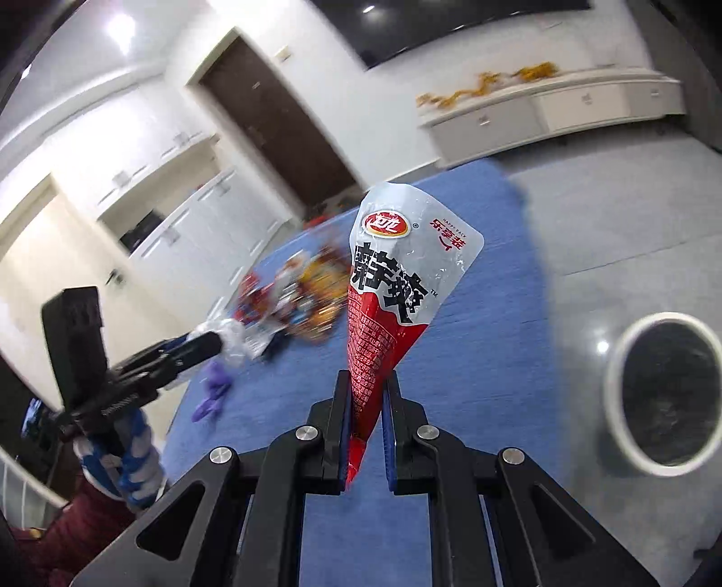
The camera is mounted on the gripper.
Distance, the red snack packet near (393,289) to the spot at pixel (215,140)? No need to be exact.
Roughly 119 in
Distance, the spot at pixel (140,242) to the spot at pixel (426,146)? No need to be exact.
Roughly 85 in
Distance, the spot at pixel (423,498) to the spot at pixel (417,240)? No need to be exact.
Roughly 6 in
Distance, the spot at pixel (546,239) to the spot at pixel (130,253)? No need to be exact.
Roughly 97 in
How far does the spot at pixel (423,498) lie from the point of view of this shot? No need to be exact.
Roughly 5 in
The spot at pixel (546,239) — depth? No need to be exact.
Roughly 31 in
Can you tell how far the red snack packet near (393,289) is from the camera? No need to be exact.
Roughly 4 in
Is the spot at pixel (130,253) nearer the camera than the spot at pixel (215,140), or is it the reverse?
The spot at pixel (130,253)
